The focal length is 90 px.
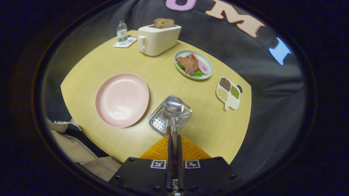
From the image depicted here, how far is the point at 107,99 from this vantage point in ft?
0.864

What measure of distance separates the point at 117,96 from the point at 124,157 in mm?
257

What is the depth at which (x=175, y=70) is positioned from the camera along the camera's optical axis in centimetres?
37.2

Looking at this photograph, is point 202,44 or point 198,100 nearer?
point 198,100

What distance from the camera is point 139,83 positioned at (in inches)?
11.80

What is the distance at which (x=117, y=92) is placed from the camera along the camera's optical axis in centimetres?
28.1

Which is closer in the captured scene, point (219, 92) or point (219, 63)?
point (219, 92)

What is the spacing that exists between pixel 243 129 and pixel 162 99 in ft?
1.416

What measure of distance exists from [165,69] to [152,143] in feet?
1.112

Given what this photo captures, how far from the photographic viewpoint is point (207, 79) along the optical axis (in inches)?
15.34

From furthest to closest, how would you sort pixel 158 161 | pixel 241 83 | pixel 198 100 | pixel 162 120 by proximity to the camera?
pixel 241 83
pixel 198 100
pixel 162 120
pixel 158 161

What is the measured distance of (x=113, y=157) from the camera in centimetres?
20.5

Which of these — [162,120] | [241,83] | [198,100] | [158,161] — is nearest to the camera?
[158,161]

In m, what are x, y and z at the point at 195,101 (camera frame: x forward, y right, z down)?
(0.338, 0.073, 0.003)

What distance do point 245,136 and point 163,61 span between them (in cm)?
60.9

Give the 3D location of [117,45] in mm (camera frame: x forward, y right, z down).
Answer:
(358, -375, -407)

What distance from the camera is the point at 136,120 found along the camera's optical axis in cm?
24.7

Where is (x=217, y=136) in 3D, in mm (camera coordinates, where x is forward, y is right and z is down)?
(307, 167, 164)

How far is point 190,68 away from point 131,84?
9.34 inches

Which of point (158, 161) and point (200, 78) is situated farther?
point (200, 78)

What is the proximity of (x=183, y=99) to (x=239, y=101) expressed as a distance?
0.289 metres

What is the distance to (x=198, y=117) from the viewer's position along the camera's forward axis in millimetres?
320

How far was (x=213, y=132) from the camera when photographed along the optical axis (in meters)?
0.310
